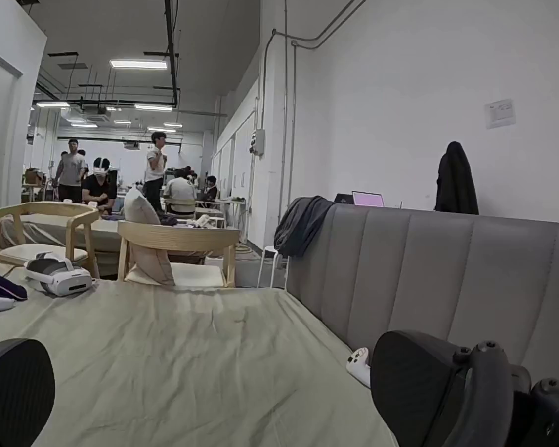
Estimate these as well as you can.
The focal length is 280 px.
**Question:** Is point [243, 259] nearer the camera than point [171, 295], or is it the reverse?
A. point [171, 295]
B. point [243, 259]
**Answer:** A

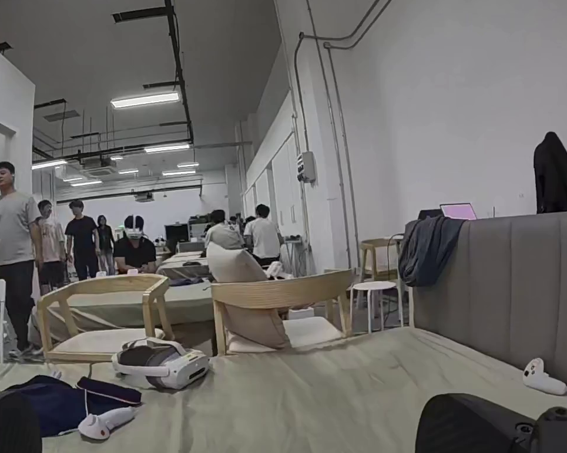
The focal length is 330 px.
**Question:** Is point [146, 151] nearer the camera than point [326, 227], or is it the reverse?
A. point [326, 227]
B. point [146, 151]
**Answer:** A

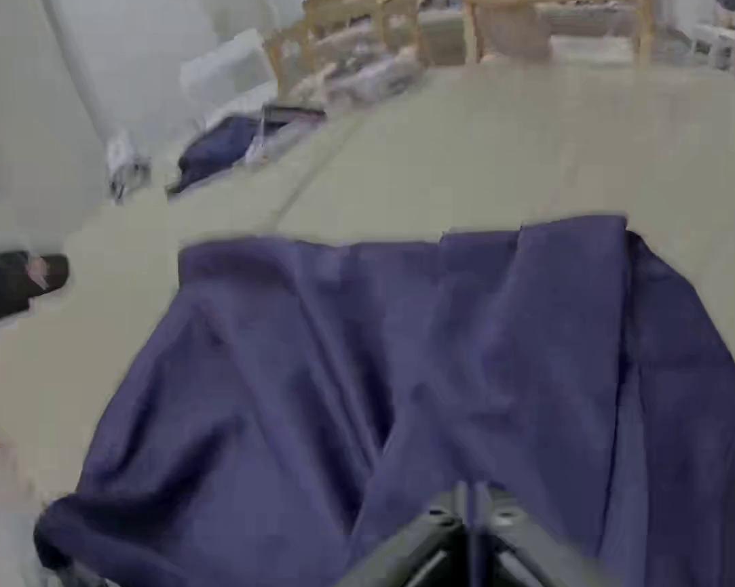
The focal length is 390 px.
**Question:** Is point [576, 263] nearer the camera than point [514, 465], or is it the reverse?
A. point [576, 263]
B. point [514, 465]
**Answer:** B

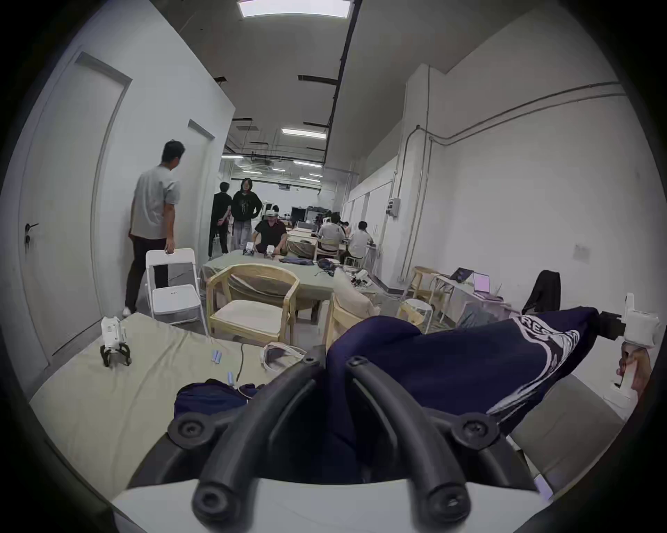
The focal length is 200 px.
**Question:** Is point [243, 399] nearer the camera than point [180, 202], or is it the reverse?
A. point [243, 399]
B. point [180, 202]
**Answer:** A

